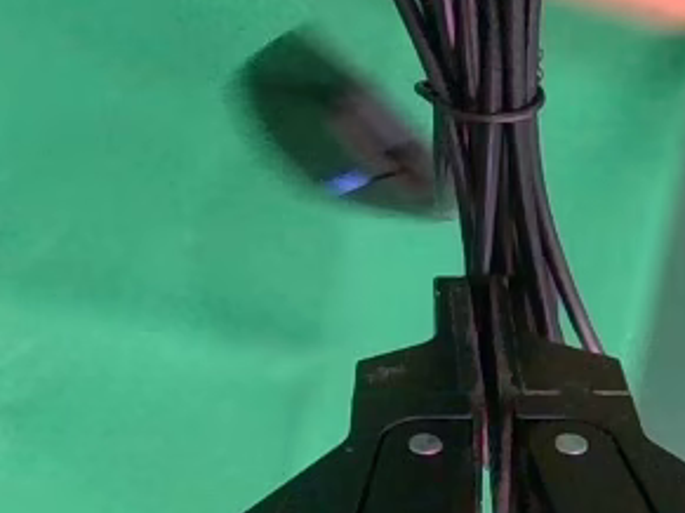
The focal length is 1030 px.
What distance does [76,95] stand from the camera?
372mm

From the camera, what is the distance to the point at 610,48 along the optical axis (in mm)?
452

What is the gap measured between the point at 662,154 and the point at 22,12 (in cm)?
27.7

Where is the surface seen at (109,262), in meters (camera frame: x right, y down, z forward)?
(-0.083, 0.003, 0.378)

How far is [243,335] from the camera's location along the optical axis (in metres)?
0.397

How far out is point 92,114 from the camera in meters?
0.374

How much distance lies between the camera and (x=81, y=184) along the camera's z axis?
0.373 m

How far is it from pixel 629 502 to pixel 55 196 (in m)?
0.299

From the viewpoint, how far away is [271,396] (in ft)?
1.316

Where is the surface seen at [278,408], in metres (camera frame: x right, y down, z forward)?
(-0.024, 0.060, 0.402)

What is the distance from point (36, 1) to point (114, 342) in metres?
0.122

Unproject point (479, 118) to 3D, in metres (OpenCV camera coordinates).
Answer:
(0.018, -0.018, 0.136)

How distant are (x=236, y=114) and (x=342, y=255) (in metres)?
0.068

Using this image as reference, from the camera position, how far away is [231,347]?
1.295 feet

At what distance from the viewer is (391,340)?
0.419 meters

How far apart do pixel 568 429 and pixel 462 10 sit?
0.055 metres

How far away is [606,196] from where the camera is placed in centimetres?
45.5
